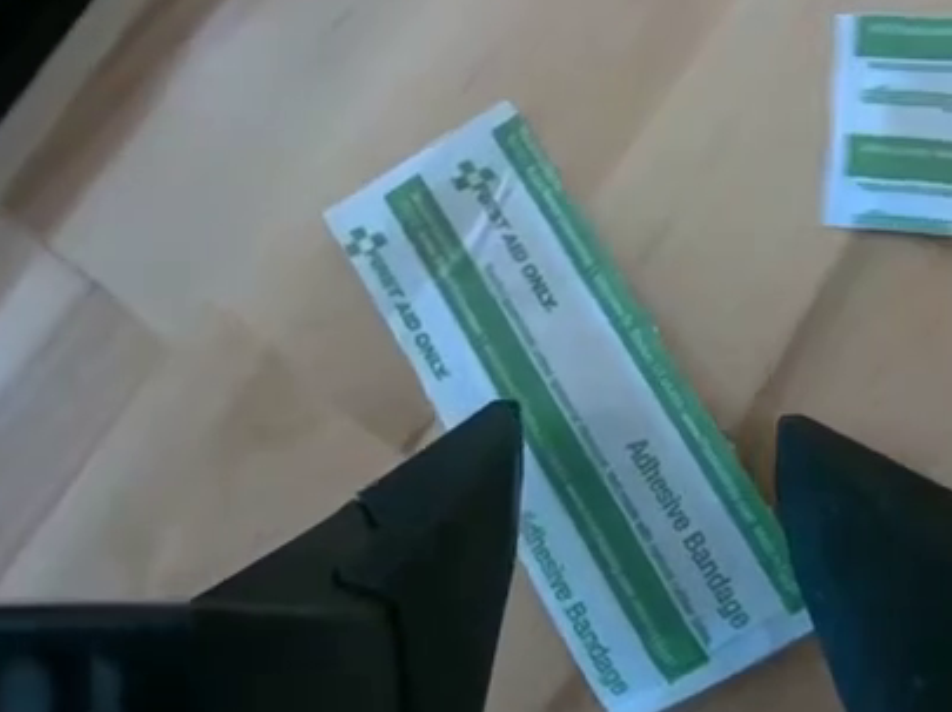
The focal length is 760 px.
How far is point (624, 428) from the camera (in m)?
0.114
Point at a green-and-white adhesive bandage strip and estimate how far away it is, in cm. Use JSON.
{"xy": [555, 393], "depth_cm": 11.6}
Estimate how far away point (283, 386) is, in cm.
12.8
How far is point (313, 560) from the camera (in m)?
0.065
